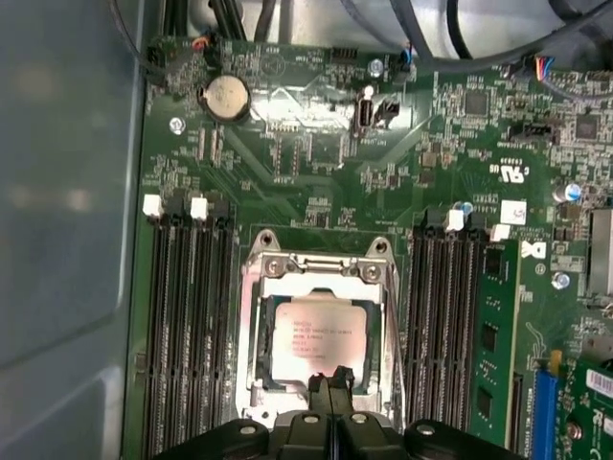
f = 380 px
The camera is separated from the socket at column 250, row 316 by 18.3 cm.
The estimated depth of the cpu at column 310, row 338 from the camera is 17.9 cm.
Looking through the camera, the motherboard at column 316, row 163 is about 18.8 cm away.
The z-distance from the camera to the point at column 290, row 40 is 20.2 cm.
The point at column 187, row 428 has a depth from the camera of 18.3 cm.
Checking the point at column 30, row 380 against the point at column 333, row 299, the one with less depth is the point at column 30, row 380.
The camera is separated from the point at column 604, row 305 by 19.3 cm.
